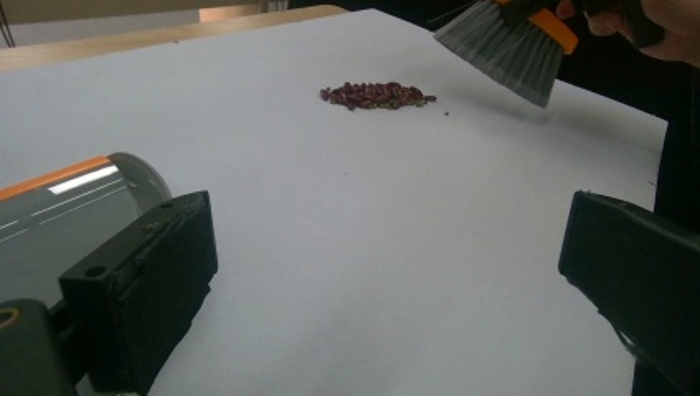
Query: How far is the beans seen at (x=375, y=93) from me, looking through this camera?
A. 387mm
B. 751mm
Result: A.
Query: If I'm looking through this camera, how far away is the bristles seen at (x=499, y=50)?
A. 586mm
B. 364mm
C. 944mm
Result: B.
Query: Judging by depth only, is the dustpan seen at (x=73, y=205) nearer to the viewer than the spot at pixel (x=42, y=111)?
A. Yes
B. No
Result: A.
Query: Find the distance between the spot at pixel (x=73, y=45) and the camera.
A. 185mm
B. 397mm
C. 271mm
D. 126mm
Result: B.
Query: Can you tell how much farther the camera is from the spot at pixel (x=124, y=27) than from the spot at pixel (x=629, y=362)?
A. 1144mm
B. 527mm
C. 242mm
Result: A.
Query: From the camera, how far is the spot at pixel (x=439, y=269)?
A. 468mm
B. 221mm
Result: B.
Query: How far into the scene is the spot at pixel (x=629, y=279), counting from the camera?
A. 140mm
B. 73mm
Result: B.
Query: what depth is the spot at pixel (x=631, y=147) at
A. 403mm
B. 1853mm
C. 864mm
Result: A.
